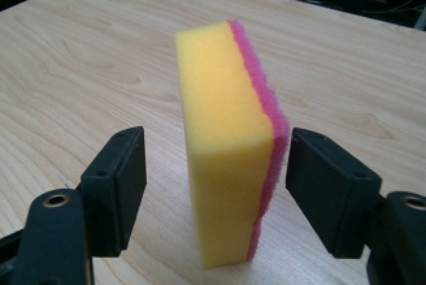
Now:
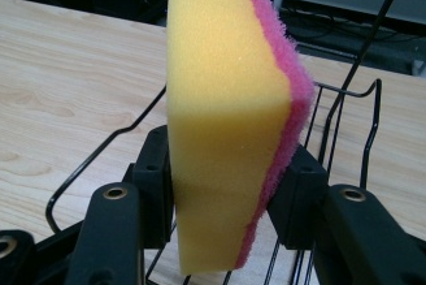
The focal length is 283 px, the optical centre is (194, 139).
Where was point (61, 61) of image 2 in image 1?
[273, 46]
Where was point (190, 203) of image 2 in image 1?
on the gripper
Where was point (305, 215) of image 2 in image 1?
on the gripper
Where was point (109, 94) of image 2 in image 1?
[340, 89]
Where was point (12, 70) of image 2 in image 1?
hidden
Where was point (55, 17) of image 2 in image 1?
[251, 0]
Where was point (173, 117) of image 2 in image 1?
moved
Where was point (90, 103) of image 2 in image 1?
[321, 96]
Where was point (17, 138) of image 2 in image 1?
hidden
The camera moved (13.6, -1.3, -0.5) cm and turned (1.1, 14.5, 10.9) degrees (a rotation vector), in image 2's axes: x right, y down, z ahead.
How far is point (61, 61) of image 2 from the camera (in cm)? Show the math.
Match in image 1: (273, 46)
Lens distortion: small
With the camera's turn undone = (273, 46) rotated by (-1.1, -14.5, -10.9) degrees = (182, 48)
Shift in x = 182 − 61 = 121 px
Pixels from centre = 182 − 194 = -12 px
Depth = (focal length × move right − pixels from centre × move ahead) ÷ shift = (283 × 13.6 − (-12) × (-0.5)) ÷ 121 = (3848.8 − 6) ÷ 121 = 3842.8 ÷ 121 = 31.8 cm
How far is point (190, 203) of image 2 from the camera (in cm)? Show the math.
Match in image 1: it moves with the camera, so can't triangulate
Estimated depth ≈ 7.6 cm
